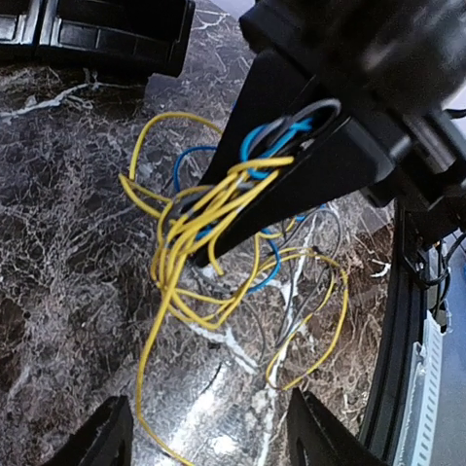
* **the black three-compartment bin @ (119, 35) horizontal side vs hand:** left
* **fingers-to-black three-compartment bin @ (119, 35) vertical offset, gripper frame:** up 135 mm
* **the black three-compartment bin @ (119, 35) ahead of fingertips along the gripper's pointing direction:** 190 mm
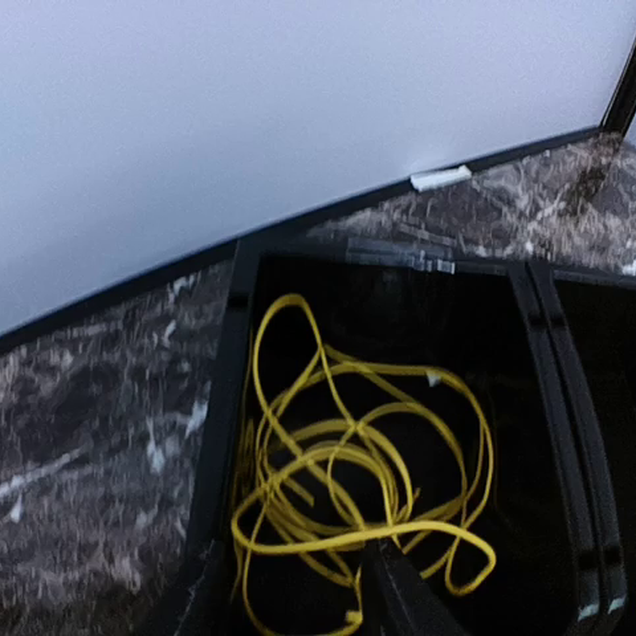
* **the black three-compartment bin @ (553, 347) horizontal side vs hand:** right
* **fingers-to-black three-compartment bin @ (553, 347) vertical offset, gripper frame:** up 18 mm
* **the black three-compartment bin @ (553, 347) ahead of fingertips along the gripper's pointing direction:** 68 mm
